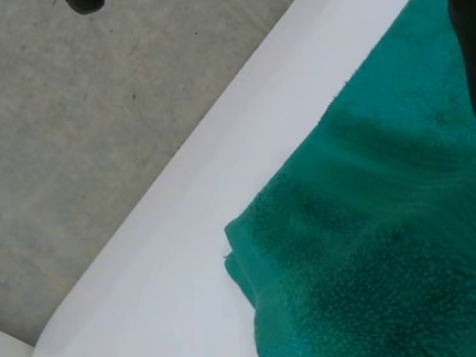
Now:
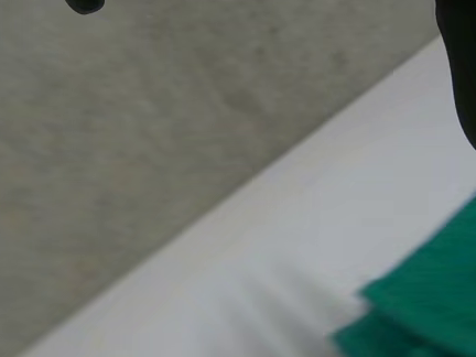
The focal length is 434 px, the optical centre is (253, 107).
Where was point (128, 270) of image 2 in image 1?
[176, 148]
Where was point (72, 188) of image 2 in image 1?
[103, 90]
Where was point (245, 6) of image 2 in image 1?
out of view
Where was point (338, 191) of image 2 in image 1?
[343, 18]
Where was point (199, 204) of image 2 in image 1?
[221, 75]
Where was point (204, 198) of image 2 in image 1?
[224, 69]
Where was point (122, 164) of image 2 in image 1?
[140, 57]
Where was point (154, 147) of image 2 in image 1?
[164, 33]
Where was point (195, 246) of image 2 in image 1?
[228, 108]
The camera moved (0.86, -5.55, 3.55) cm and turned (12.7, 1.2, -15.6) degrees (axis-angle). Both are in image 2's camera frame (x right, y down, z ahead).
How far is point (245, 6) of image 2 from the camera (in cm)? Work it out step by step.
In image 1: out of view, so can't triangulate
Depth by eye ~ 65.6 cm
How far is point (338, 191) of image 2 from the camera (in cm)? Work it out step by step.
In image 1: (343, 18)
Lens distortion: small
With the camera's turn undone = (343, 18) rotated by (-12.7, -1.2, 15.6) degrees = (340, 140)
Disparity in y = 140 - 191 = -51 px
Pixels from centre = 140 - 107 = 33 px
Depth = (focal length * move down - pixels from centre * move ahead) / disparity = (434 * (-5.55) - 33 * 3.55) / (-51) = (-2408.7 - 117.15) / (-51) = -2525.85 / (-51) = 49.5 cm
